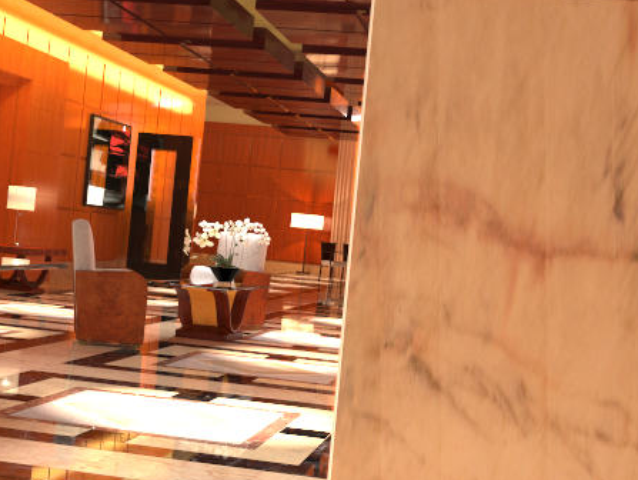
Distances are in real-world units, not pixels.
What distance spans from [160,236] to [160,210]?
52 centimetres

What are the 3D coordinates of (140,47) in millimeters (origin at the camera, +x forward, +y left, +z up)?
(16764, 2381, 2560)

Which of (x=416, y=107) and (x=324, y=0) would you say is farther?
(x=324, y=0)

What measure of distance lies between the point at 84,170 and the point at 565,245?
19.2 m

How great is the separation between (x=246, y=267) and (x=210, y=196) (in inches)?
805

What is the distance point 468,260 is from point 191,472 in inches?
174

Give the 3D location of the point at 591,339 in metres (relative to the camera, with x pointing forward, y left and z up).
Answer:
(0.87, -0.18, -0.07)

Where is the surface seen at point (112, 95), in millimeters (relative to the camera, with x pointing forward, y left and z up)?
(20603, 3396, 2376)

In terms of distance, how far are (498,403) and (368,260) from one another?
5.2 inches

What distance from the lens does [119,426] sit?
6.11 meters

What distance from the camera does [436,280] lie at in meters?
0.88

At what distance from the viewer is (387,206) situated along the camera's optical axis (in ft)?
2.92

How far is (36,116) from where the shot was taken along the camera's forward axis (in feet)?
56.1

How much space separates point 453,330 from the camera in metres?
0.88

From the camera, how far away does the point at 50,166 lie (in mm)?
17787

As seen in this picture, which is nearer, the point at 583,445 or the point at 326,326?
the point at 583,445

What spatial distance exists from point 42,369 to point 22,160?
9.31 m

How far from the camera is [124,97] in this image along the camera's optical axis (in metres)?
21.3

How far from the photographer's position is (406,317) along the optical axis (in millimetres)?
886

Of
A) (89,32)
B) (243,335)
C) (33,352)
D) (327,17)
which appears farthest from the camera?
(89,32)

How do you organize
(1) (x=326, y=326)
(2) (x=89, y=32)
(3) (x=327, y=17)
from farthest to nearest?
(2) (x=89, y=32) > (1) (x=326, y=326) > (3) (x=327, y=17)

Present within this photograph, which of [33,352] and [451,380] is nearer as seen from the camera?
[451,380]

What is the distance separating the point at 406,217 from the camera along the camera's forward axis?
0.89 m
